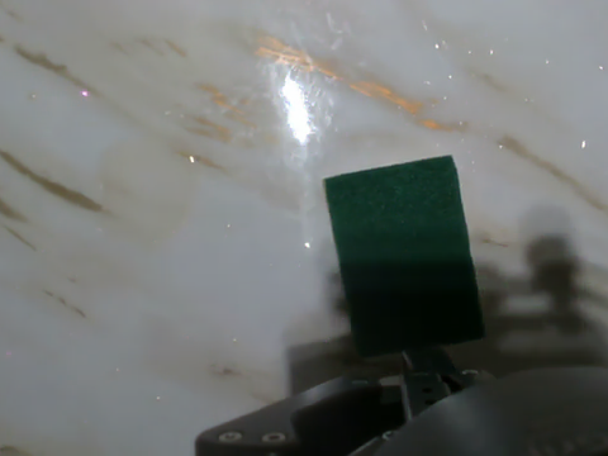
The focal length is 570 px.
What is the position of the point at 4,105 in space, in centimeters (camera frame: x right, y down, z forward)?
(-17.0, -6.9, 33.5)

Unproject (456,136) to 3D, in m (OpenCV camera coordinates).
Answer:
(0.088, -0.053, 0.326)

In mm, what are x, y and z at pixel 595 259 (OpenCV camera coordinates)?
(170, 18, 327)

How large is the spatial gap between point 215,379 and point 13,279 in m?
0.131

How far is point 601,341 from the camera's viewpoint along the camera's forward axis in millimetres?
330

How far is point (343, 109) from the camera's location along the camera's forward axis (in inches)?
12.89

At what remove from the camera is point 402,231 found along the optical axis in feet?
0.990

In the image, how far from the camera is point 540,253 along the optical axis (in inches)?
12.93

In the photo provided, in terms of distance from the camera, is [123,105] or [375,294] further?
[123,105]

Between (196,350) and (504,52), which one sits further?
(196,350)

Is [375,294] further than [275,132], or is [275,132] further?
[275,132]

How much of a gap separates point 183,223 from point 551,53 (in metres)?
0.231

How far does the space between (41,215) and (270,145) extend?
13.9cm

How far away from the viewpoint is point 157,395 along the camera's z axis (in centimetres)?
34.4

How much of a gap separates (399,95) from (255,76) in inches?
3.27

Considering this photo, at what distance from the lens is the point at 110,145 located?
33.4 centimetres

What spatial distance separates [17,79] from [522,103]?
28.7cm

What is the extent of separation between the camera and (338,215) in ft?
0.996

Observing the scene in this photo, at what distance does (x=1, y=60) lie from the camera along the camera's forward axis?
1.092 ft

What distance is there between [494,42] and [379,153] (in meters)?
0.090

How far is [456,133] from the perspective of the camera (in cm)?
32.6
